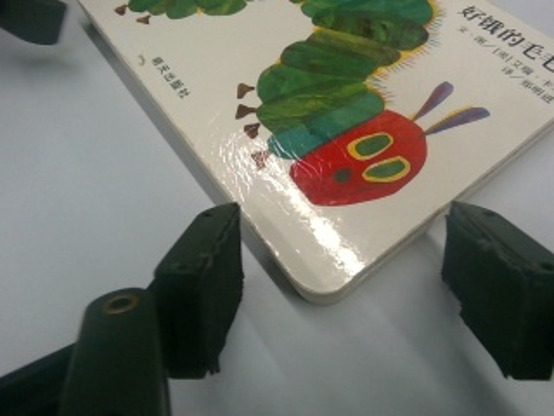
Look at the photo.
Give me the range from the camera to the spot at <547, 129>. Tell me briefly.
From the viewpoint of this photo, the spot at <547, 129> is 4.4 in away.
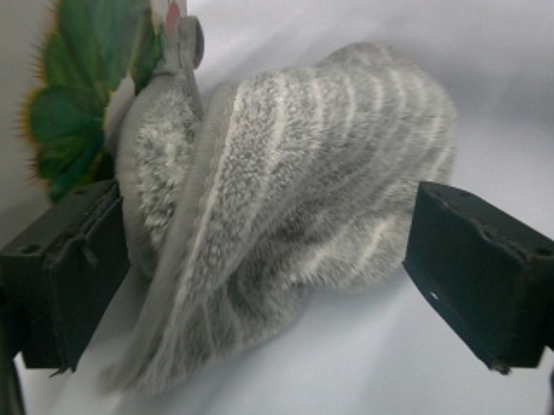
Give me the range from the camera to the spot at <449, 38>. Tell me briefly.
From the viewpoint of this photo, the spot at <449, 38> is 11.7 in away.
